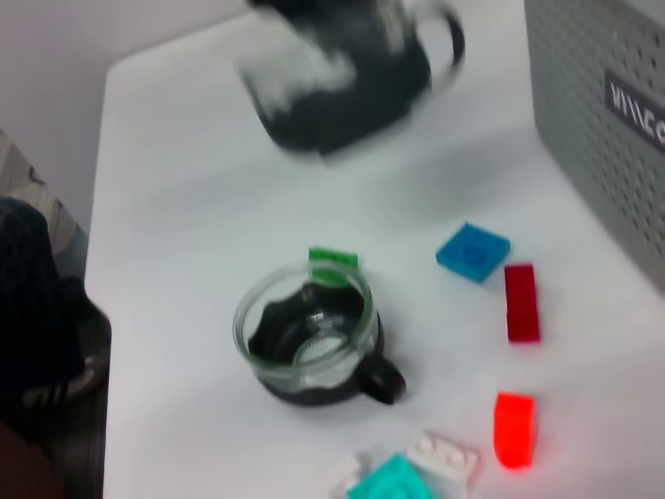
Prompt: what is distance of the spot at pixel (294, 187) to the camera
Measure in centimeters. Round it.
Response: In this image, the depth of the spot at pixel (294, 187) is roughly 48 cm.

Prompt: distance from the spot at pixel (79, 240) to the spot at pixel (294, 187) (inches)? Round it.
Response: The distance separating the spot at pixel (79, 240) and the spot at pixel (294, 187) is roughly 57 in.

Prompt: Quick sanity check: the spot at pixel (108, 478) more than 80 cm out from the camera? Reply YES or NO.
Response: NO.

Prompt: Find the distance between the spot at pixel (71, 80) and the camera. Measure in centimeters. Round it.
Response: Relative to the camera, the spot at pixel (71, 80) sits at a depth of 75 cm.

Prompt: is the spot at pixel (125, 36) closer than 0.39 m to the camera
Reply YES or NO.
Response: NO.

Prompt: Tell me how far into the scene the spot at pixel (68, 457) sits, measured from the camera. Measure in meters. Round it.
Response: The camera sees the spot at pixel (68, 457) at a depth of 1.31 m.

